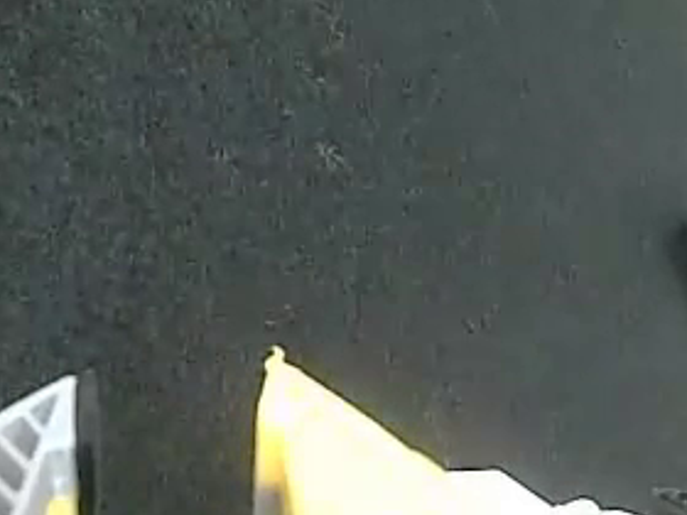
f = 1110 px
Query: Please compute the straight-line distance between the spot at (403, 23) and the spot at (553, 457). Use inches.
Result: 4.2 in
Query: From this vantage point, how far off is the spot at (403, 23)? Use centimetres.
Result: 27.4 cm
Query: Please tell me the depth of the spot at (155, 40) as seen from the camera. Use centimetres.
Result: 21.7 cm
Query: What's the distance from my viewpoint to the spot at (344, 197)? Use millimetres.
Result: 243 mm
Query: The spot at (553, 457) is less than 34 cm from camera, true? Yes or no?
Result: yes
